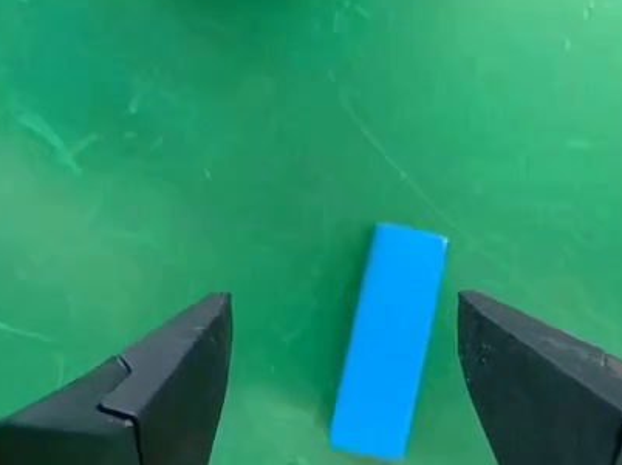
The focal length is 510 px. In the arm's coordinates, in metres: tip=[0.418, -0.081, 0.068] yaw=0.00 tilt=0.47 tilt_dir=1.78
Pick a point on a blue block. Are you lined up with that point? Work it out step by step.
Blue block: pixel (389, 342)
Going straight down, the gripper lands at: (357, 305)
Error right in the picture ≈ 0.010 m
Error up in the picture ≈ -0.012 m
Picture right, in the arm's axes = (cos(yaw), sin(yaw)) = (cos(0.00), sin(0.00)) = (1.000, 0.000)
Picture up, in the arm's axes = (-sin(yaw), cos(yaw)) = (0.000, 1.000)
Move = error right × picture right + error up × picture up = 0.010 × (1.000, 0.000) + (-0.012) × (0.000, 1.000) = (0.010, -0.012) m
New position = tip + move = (0.418, -0.081) + (0.010, -0.012) = (0.428, -0.093) m
Length of the move = √(0.010² + (-0.012)²) = 0.016 m
Lined up (within 0.02 m)? 0.016 < 0.02, so yes
